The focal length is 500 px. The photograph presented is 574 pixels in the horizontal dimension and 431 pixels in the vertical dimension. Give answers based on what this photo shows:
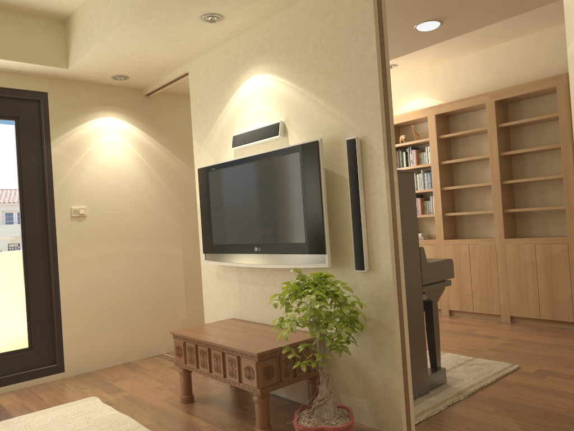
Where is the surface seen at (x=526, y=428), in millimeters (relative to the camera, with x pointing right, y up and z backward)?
(1308, -1161, -2712)

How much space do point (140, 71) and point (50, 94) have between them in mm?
803

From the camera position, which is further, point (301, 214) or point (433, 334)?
point (433, 334)

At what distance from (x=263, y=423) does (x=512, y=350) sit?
247cm

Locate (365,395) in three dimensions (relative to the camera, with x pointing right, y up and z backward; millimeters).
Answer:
(454, -1043, -2886)

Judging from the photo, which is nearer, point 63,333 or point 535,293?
point 63,333

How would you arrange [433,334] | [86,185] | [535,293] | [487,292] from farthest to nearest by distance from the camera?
[487,292] → [535,293] → [86,185] → [433,334]

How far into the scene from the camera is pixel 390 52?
427 cm

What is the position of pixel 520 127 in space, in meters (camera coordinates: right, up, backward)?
(2.51, 0.94, -5.34)

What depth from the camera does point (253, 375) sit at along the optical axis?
9.19 feet

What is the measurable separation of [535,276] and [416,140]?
6.70 ft

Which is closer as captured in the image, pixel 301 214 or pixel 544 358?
pixel 301 214

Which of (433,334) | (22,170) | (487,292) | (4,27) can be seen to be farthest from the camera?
(487,292)

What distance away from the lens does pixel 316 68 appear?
307 centimetres

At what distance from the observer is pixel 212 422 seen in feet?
10.1

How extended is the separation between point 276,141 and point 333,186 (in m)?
0.61

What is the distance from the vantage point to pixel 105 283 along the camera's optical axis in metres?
4.55

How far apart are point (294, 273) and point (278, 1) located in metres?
1.74

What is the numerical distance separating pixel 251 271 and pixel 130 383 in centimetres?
141

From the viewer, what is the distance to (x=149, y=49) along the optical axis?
3.82 meters

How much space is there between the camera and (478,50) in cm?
562

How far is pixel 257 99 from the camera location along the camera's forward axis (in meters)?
3.52

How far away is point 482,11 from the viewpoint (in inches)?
138
